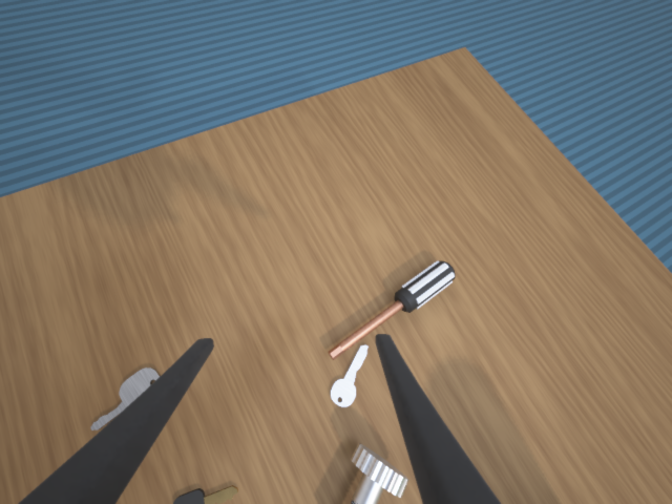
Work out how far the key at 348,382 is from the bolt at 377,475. About 6.3 centimeters.
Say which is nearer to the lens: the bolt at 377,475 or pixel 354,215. The bolt at 377,475.
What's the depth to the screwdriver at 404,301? About 24.9 centimeters.
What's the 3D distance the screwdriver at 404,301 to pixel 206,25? About 161.9 centimeters.
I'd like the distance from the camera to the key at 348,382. About 23.7 centimeters.
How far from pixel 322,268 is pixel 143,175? About 18.9 centimeters.
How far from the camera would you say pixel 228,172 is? About 29.5 centimeters.
